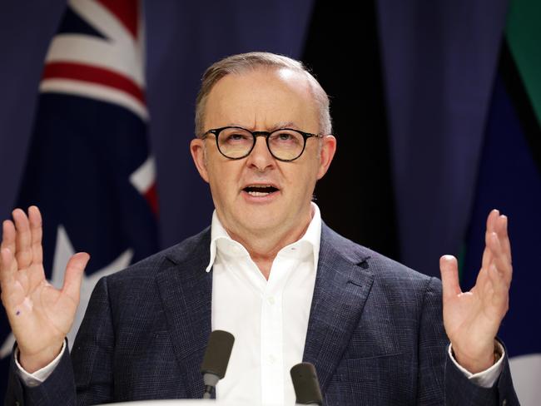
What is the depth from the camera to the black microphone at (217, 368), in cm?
345.8
